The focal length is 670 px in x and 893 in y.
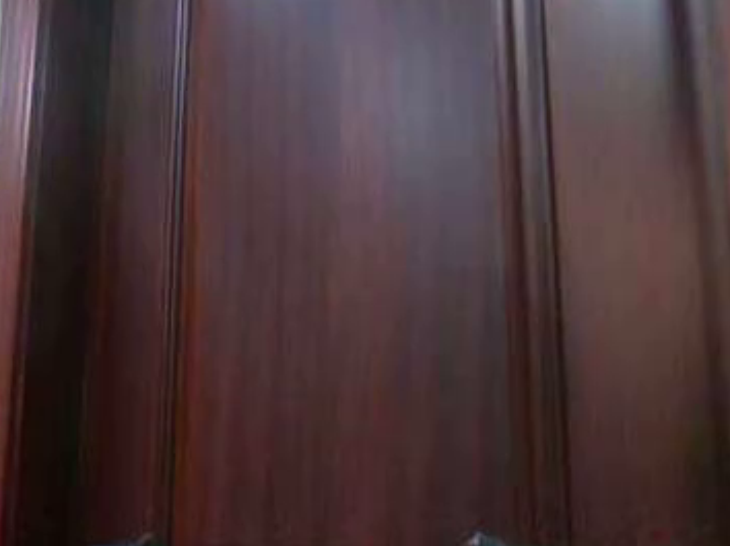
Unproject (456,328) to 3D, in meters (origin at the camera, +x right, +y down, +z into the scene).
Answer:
(0.085, 0.040, 0.659)

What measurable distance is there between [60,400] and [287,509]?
307 mm

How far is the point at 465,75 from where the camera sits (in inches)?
27.94

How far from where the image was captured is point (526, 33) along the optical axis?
693 millimetres

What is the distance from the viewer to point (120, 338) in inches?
31.65

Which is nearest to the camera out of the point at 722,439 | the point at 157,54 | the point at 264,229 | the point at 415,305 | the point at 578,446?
the point at 722,439

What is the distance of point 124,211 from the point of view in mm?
842

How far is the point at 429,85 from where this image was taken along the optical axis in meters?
0.723

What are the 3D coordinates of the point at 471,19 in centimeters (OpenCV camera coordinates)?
(10.5, -19.3, 72.0)

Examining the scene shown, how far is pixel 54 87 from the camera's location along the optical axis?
0.813 m

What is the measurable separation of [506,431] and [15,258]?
558 millimetres

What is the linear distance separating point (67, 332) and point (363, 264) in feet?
1.239

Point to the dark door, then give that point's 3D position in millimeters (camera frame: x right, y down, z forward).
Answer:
[347,219], at (-21, -43, 725)

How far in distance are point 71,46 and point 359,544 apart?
597 mm

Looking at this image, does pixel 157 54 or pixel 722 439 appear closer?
pixel 722 439

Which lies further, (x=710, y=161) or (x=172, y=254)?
(x=172, y=254)

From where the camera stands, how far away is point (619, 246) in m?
0.620

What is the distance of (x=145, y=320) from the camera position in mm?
796
